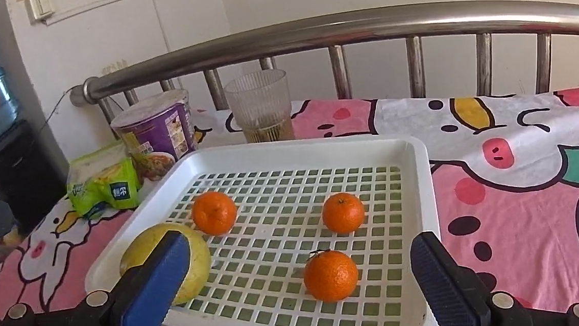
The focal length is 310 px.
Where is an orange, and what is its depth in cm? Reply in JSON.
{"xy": [331, 275], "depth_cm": 19.9}
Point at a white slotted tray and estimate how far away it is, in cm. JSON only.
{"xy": [255, 302], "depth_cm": 22.6}
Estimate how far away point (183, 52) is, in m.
0.64
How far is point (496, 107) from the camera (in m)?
0.42
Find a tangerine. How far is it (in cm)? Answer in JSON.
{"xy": [212, 210], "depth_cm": 28.6}
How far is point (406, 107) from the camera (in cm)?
47.5
